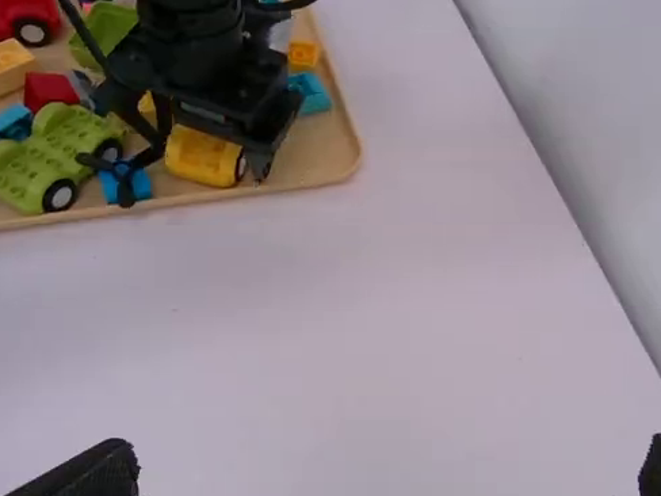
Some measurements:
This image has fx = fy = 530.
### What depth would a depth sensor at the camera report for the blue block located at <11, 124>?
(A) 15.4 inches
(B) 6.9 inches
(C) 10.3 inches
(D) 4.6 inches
(A) 15.4 inches

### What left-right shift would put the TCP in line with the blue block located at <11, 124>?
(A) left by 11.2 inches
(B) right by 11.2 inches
(A) left by 11.2 inches

